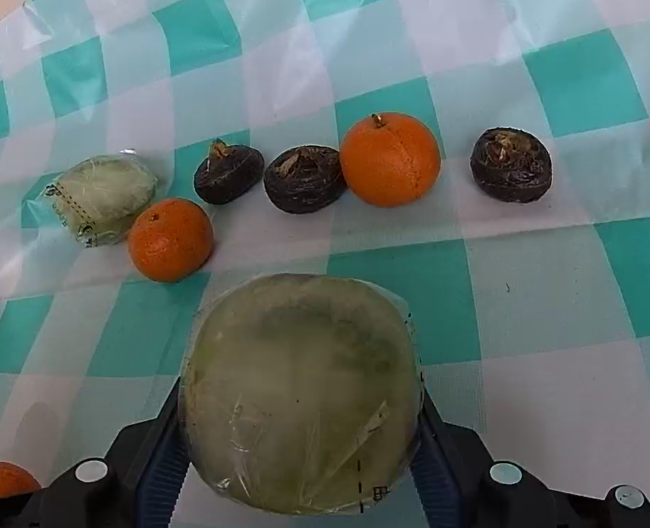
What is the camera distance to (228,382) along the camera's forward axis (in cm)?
9.6

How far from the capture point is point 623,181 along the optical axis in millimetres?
165

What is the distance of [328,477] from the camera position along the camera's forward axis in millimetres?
86

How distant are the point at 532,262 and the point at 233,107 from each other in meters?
0.21

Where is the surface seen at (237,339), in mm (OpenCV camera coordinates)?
(-21, 18, 101)

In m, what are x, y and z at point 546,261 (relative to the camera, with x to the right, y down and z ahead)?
(0.084, -0.002, 0.152)

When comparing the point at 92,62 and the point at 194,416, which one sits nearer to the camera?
the point at 194,416

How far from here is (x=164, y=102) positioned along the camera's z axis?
283 mm

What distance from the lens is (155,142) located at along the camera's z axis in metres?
0.28

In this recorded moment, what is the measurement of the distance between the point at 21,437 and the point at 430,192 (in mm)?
228

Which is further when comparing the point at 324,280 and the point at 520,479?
the point at 324,280

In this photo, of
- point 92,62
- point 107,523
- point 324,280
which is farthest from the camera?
point 92,62

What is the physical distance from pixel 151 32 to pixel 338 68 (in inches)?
5.64

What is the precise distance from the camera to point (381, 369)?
10.1 centimetres

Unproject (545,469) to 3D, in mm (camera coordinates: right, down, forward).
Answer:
(64, 58, 104)

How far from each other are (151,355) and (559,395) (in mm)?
159

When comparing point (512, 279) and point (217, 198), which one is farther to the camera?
point (217, 198)

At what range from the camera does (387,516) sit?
10.9 cm

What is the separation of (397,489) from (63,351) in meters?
0.18

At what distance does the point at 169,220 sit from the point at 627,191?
0.683 ft

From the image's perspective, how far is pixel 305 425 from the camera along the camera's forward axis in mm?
91

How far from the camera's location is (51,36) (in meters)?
0.27

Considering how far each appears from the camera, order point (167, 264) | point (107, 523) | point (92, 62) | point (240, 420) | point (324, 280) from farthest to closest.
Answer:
point (92, 62)
point (167, 264)
point (324, 280)
point (240, 420)
point (107, 523)
